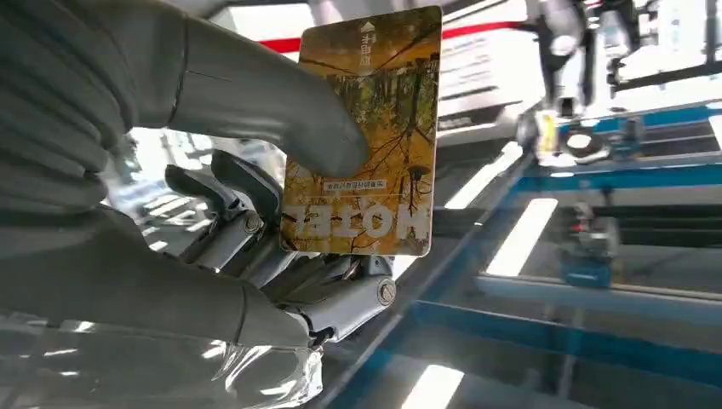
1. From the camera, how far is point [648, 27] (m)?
About 3.19 m.
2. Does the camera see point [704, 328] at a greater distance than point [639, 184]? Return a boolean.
False
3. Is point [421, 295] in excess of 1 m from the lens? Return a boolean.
True
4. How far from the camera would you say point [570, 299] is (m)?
I'd estimate 2.28 m.
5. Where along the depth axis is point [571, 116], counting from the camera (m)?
Depth: 1.70 m.
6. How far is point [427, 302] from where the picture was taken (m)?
Close to 2.61 m.
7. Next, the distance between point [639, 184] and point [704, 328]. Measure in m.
Just about 2.10 m.
